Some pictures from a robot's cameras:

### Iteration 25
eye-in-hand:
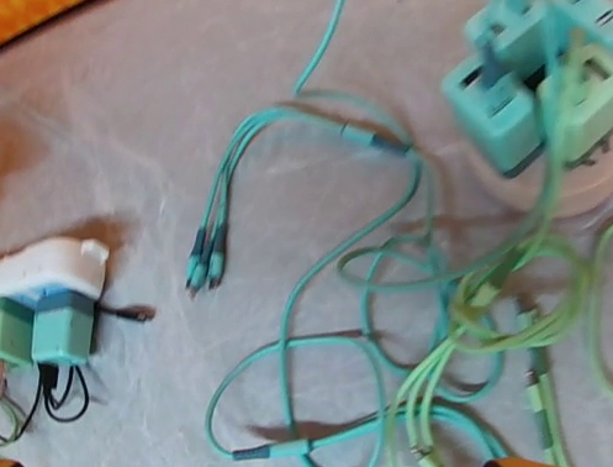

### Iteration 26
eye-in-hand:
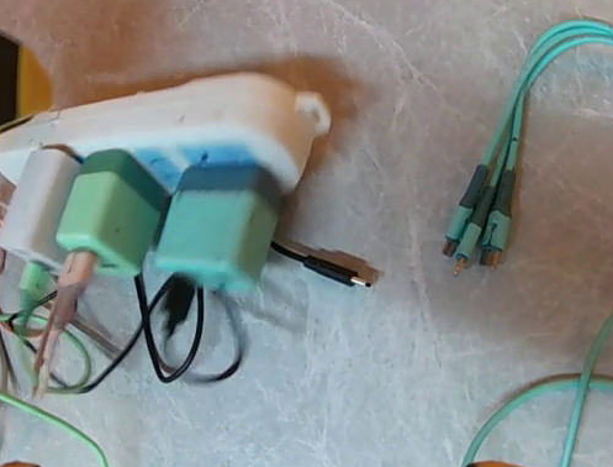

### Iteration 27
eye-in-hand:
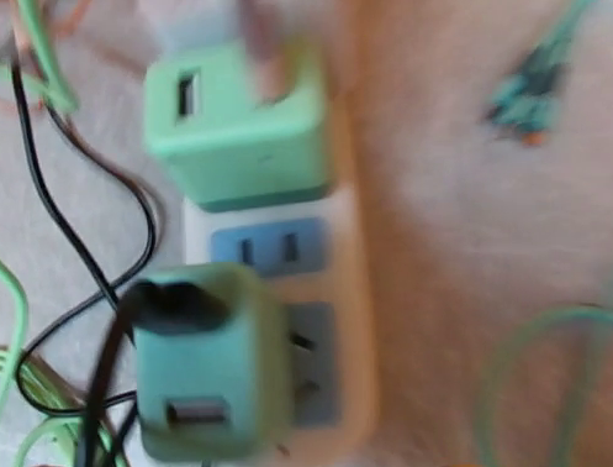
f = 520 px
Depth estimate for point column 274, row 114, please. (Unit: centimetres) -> ~10.4 centimeters
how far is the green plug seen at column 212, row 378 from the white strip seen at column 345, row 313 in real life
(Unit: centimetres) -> ~5.5 centimeters
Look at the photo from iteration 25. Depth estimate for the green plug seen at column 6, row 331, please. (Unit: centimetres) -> ~32.2 centimeters
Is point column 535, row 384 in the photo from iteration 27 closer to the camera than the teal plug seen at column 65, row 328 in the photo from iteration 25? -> Yes
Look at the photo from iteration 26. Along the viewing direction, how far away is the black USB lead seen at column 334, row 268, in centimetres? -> ~21.2 centimeters
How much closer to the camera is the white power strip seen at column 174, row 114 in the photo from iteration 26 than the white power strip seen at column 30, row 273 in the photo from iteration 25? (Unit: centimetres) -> 10.9 centimeters
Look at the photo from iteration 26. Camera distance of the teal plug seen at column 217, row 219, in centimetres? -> ~20.0 centimeters
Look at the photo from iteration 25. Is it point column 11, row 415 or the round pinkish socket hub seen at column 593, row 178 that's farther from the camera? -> Point column 11, row 415
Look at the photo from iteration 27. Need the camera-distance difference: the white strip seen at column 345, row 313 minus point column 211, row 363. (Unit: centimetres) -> ~4.7 centimeters
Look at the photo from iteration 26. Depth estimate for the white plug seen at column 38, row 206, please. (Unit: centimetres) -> ~21.7 centimeters
